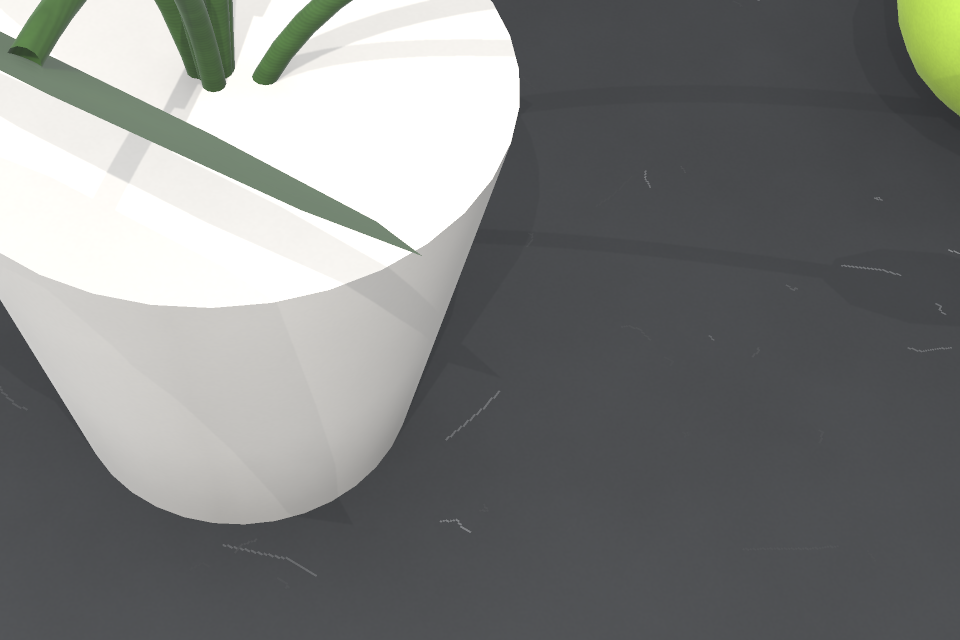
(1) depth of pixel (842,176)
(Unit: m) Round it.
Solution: approximately 0.37 m
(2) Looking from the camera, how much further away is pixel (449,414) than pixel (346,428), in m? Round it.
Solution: approximately 0.05 m
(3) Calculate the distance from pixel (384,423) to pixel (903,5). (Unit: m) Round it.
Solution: approximately 0.17 m
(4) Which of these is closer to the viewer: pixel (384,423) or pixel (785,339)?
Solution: pixel (384,423)
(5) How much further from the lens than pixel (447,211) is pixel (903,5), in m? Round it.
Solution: approximately 0.13 m
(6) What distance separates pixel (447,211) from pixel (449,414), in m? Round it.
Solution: approximately 0.09 m
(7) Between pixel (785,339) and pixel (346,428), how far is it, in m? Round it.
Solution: approximately 0.11 m
